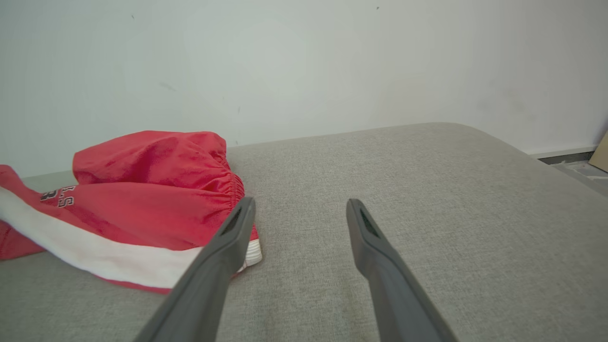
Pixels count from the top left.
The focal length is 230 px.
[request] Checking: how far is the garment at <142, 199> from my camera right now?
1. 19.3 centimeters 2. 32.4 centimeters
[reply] 1
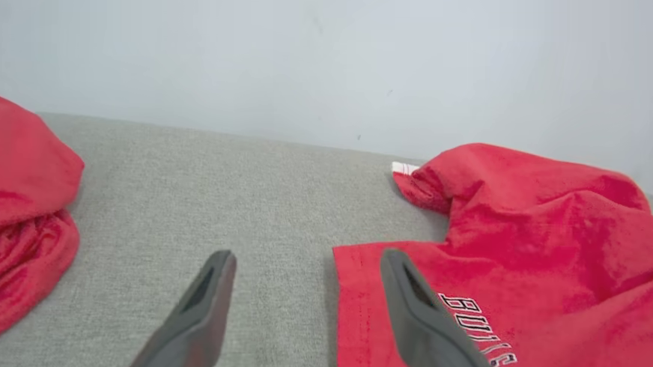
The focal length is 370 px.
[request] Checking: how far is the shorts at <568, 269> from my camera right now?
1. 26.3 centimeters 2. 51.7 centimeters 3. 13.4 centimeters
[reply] 1
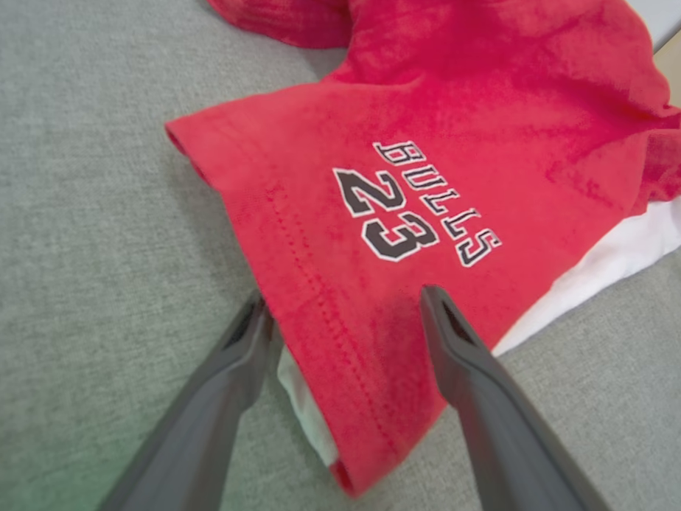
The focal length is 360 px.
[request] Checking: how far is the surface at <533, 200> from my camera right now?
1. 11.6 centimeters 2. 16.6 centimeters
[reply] 2
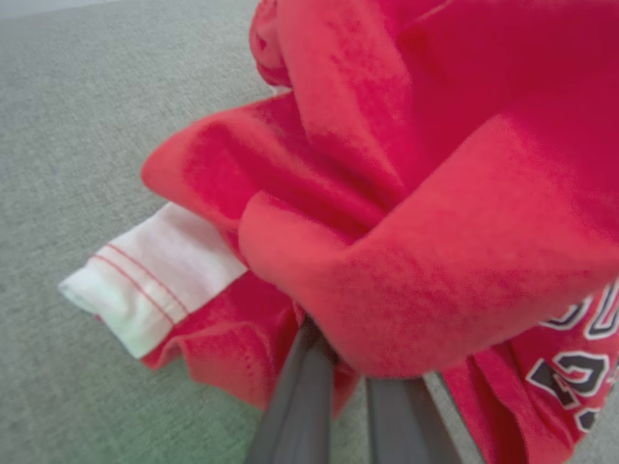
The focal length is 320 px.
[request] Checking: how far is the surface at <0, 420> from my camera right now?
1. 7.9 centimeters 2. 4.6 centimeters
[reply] 1
